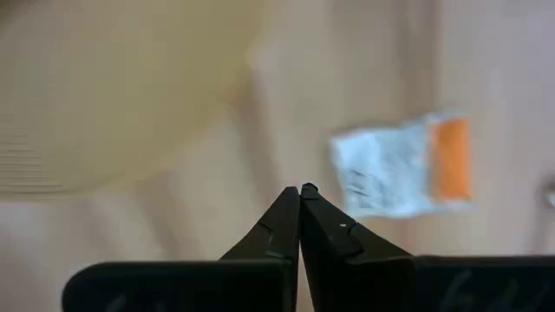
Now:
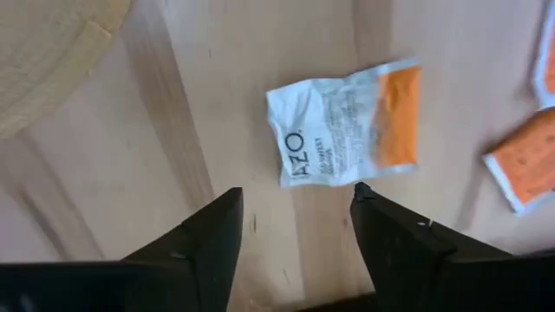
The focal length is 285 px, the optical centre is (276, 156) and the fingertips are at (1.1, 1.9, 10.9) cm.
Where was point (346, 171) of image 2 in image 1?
[402, 205]
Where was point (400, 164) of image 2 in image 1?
[454, 197]
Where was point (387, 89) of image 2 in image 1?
[437, 136]
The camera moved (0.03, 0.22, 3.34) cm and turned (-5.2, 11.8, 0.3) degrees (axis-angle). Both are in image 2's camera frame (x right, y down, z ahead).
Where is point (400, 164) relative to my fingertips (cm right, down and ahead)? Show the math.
Match in image 1: (454, 197)
Lens distortion: small
Corrected for the turn = (454, 197) rotated by (5.2, -11.8, -0.3) degrees = (380, 167)
Parallax in x = 380 - 400 = -20 px
Pixels from centre = 380 - 276 = 104 px
Depth = (focal length * move right - pixels from centre * move ahead) / parallax = (285 * 0.03 - 104 * 3.34) / (-20) = (8.55 - 347.36) / (-20) = -338.81 / (-20) = 16.9 cm
Right of the camera = (x - centre x) * depth / focal length = (400 - 276) * 16.9 / 285 = 7.4 cm
Down from the camera = (y - centre y) * depth / focal length = (164 - 156) * 16.9 / 285 = 0.5 cm
From the fingertips = (right, down, depth) - fingertips = (7.4, 0.5, 16.9) - (1.1, 1.9, 10.9) = (6.3, -1.4, 6.0) cm
Is that point where the fingertips would close? no
